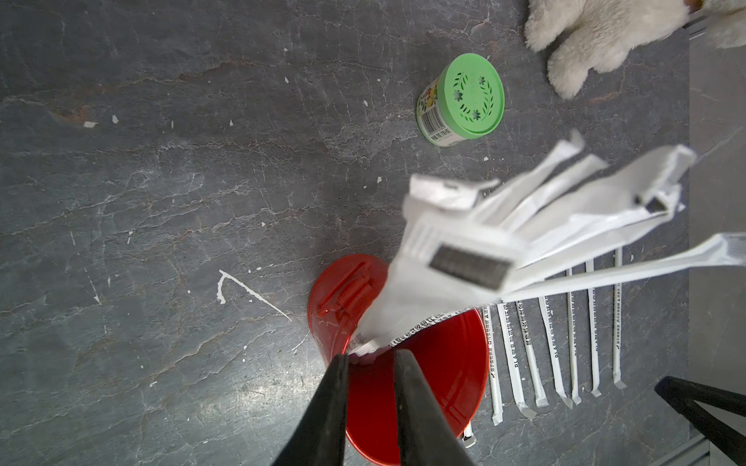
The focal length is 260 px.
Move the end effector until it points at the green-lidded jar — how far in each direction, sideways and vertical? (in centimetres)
8 to the right, 7 up

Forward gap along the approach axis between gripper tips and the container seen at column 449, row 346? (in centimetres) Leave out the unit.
6

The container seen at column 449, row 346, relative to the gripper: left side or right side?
right

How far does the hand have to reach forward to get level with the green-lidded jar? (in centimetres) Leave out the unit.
19

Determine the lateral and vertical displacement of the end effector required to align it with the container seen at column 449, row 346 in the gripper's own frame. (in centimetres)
5 to the right, 6 down

